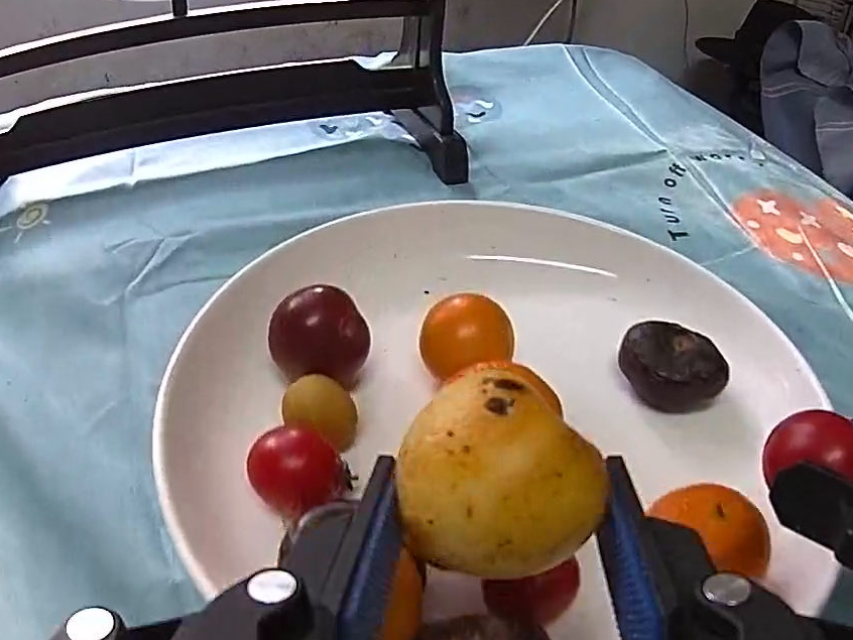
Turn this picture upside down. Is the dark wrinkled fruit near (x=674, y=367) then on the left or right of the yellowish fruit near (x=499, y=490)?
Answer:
left
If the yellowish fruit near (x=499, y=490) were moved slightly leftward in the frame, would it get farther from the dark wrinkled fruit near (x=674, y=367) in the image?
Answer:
yes
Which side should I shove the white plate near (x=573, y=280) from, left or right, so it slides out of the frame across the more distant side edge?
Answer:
right
